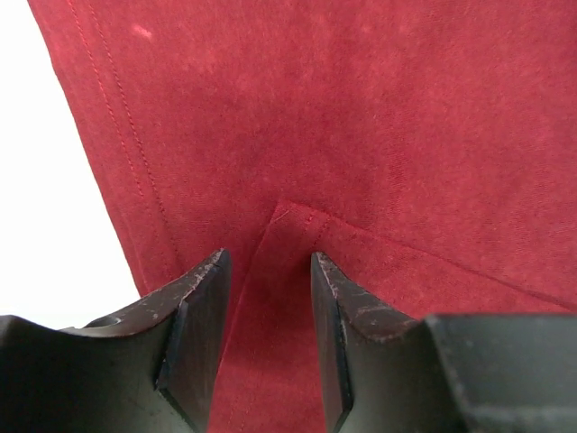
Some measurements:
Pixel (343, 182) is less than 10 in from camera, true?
yes

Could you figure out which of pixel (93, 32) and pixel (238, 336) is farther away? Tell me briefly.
My answer is pixel (238, 336).

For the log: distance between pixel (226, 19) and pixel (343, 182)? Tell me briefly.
Best guess: 3.0 in.

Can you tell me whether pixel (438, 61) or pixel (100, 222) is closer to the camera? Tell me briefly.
It's pixel (438, 61).

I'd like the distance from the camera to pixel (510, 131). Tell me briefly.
Close to 5.0 in.

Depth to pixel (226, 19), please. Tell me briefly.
Around 5.2 in.

